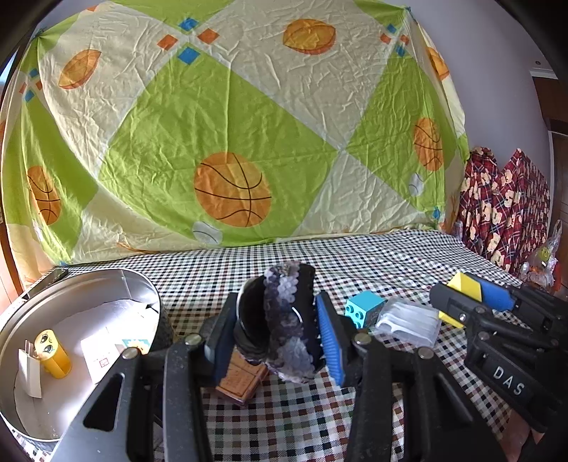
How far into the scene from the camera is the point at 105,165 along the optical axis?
1.083 feet

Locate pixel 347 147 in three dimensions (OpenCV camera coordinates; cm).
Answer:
(15.5, -21.2, 43.2)

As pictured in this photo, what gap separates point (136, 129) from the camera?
1.050 ft

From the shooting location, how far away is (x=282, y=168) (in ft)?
1.382

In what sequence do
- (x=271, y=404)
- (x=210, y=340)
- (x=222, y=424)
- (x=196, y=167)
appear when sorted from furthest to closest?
(x=196, y=167)
(x=271, y=404)
(x=222, y=424)
(x=210, y=340)

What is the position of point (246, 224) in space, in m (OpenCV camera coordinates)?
(-0.066, -0.040, 0.454)

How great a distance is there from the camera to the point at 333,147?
1.400 feet

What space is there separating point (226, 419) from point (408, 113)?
2.282 feet

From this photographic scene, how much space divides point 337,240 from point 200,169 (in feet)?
1.121

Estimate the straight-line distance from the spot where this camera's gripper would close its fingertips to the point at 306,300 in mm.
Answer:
25

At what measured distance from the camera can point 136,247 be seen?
0.427 metres

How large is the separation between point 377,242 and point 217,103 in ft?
1.500

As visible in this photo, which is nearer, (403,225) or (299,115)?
(299,115)

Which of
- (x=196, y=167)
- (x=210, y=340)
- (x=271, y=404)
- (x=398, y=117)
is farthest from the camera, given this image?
(x=398, y=117)

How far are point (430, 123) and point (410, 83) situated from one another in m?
0.130

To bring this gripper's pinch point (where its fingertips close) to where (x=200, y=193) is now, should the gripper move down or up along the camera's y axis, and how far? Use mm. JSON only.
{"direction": "up", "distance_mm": 132}

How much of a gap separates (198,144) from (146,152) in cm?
11.0

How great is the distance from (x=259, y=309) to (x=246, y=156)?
1.166 feet

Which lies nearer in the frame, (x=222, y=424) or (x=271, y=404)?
(x=222, y=424)

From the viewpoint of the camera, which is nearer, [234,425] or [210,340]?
[210,340]

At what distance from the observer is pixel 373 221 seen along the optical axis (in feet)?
1.674

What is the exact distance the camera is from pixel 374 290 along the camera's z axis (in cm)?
30.1

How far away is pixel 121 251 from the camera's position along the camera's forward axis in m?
0.417

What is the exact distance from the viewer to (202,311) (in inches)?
10.69

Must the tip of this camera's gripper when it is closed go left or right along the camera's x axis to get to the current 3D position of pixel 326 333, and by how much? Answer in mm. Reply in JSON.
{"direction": "right", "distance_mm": 22}

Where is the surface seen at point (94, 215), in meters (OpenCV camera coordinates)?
(-0.423, -0.064, 0.365)

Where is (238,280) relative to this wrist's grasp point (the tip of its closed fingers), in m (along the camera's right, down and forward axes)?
(-0.065, 0.027, 0.221)
